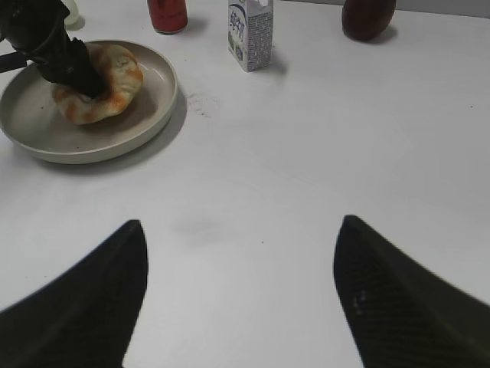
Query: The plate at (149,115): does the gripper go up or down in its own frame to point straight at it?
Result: In the gripper's frame, the vertical direction toward the plate at (149,115) is down.
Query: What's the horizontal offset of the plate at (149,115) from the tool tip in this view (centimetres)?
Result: For the plate at (149,115): 10.7 centimetres to the left.
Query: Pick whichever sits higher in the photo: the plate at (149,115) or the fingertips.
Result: In the photo, the plate at (149,115) appears higher than the fingertips.
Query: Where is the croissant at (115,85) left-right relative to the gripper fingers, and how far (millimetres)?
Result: 139 millimetres to the left, approximately.
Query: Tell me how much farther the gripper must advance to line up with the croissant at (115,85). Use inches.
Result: About 13.3 inches along the axis.
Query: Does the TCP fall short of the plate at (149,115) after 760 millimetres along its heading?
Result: no
